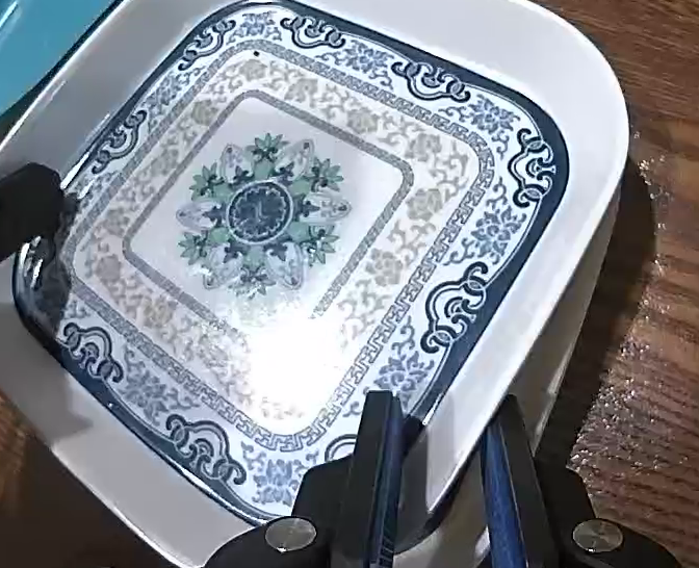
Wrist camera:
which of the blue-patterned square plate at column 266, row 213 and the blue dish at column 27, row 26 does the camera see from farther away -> the blue dish
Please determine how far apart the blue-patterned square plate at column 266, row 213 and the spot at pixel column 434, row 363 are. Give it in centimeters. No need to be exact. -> approx. 6 cm
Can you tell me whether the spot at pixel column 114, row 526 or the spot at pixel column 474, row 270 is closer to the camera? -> the spot at pixel column 474, row 270
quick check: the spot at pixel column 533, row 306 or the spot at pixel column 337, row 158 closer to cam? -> the spot at pixel column 533, row 306
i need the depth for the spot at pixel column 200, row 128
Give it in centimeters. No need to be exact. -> approx. 17 cm
